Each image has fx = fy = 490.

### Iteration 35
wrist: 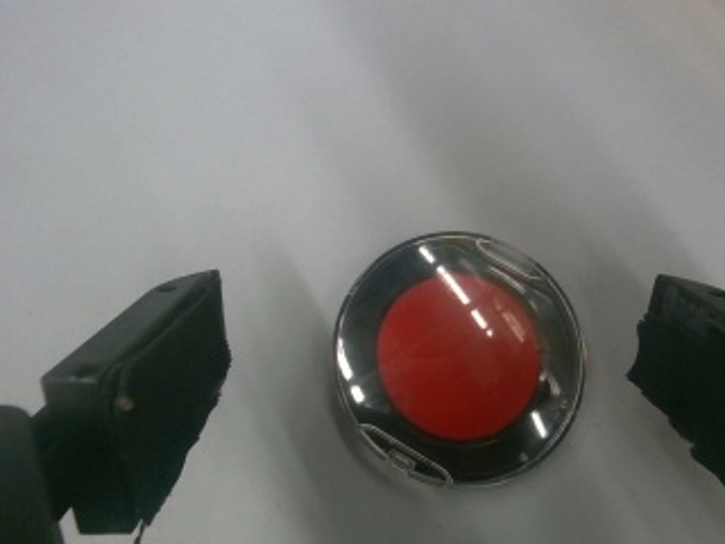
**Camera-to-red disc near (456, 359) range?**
About 119 mm

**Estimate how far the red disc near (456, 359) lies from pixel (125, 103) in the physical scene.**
About 121 mm


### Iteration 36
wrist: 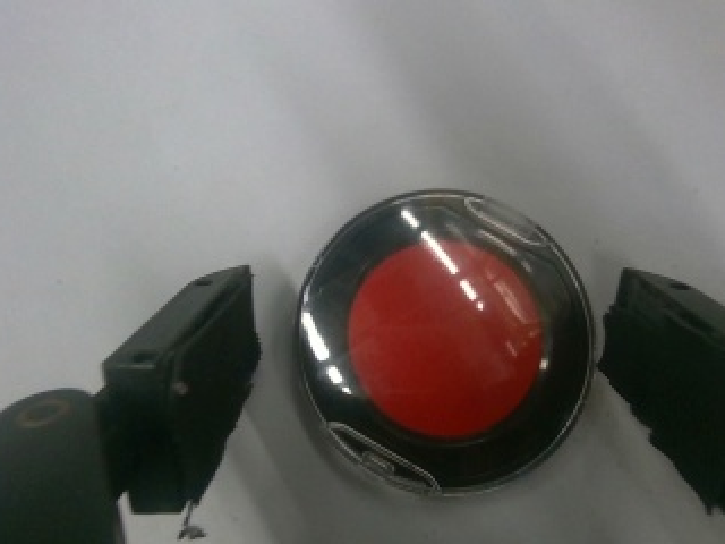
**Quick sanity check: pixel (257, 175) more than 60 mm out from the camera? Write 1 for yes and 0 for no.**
1

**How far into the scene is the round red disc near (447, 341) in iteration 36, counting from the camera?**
About 100 mm

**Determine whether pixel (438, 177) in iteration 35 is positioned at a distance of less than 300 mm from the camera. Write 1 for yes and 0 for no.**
1

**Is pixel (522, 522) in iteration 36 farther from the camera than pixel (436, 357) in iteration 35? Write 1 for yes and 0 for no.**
0

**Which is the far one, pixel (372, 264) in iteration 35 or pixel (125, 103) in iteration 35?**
Pixel (125, 103) in iteration 35

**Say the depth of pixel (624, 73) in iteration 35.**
About 151 mm

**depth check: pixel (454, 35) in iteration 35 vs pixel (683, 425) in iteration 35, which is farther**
Pixel (454, 35) in iteration 35

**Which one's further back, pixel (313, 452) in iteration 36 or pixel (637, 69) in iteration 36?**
Pixel (637, 69) in iteration 36

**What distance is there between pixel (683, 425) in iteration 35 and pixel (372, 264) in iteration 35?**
About 75 mm

